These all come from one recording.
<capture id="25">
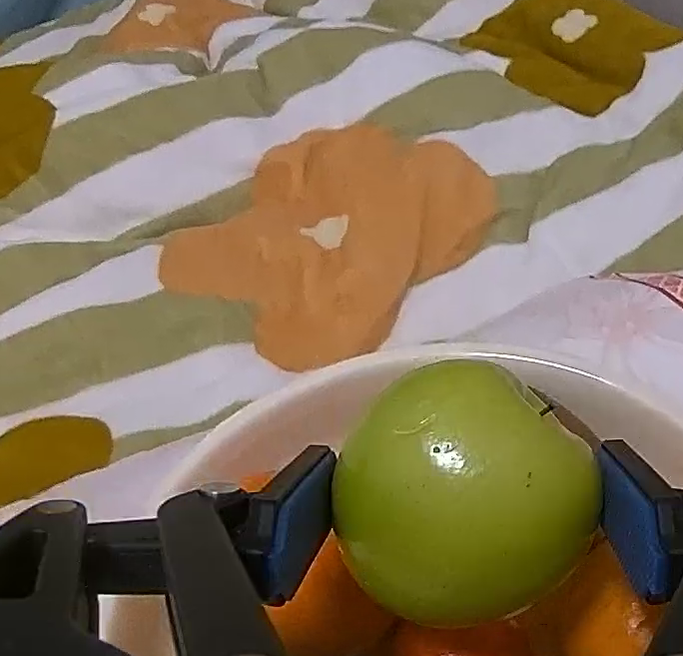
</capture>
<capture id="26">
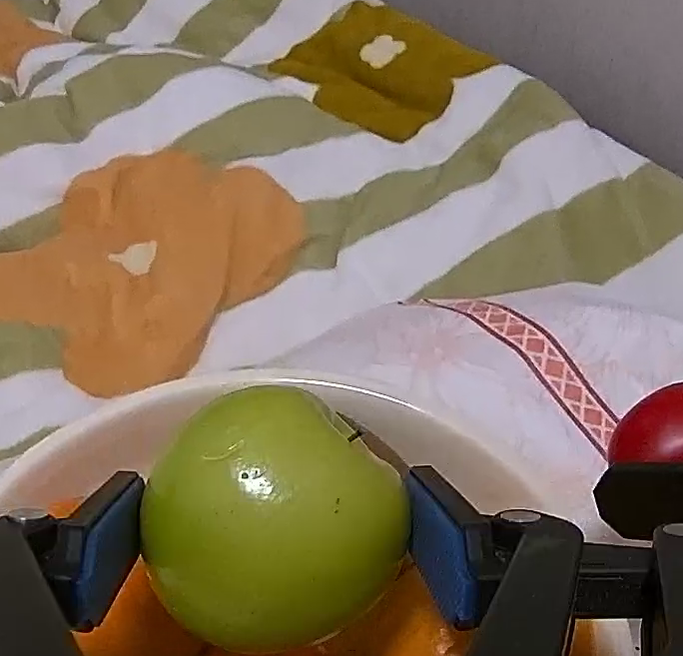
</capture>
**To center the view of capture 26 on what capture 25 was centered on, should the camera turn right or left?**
Left.

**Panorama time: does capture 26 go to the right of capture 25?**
Yes.

